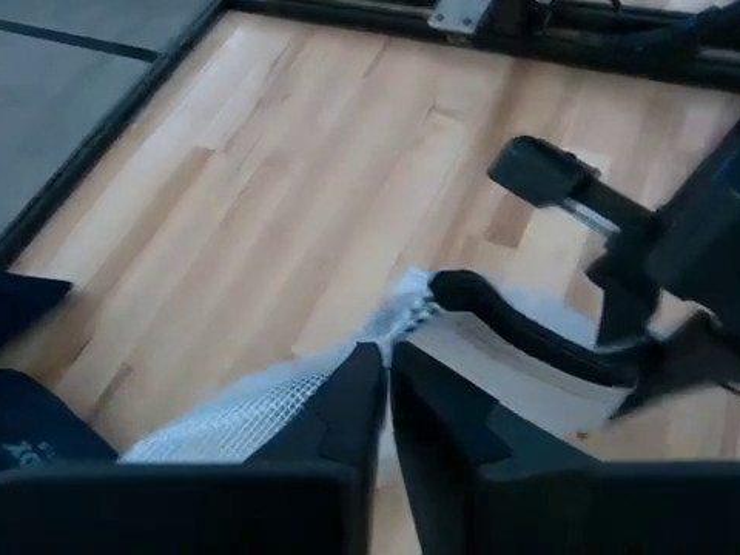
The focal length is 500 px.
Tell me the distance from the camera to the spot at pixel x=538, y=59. 51.8 cm
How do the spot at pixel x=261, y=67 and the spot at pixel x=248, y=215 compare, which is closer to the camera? the spot at pixel x=248, y=215
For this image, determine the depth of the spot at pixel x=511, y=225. 43.0 cm
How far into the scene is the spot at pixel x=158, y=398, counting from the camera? 39.6 cm
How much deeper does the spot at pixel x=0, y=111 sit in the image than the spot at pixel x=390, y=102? 167.4 cm
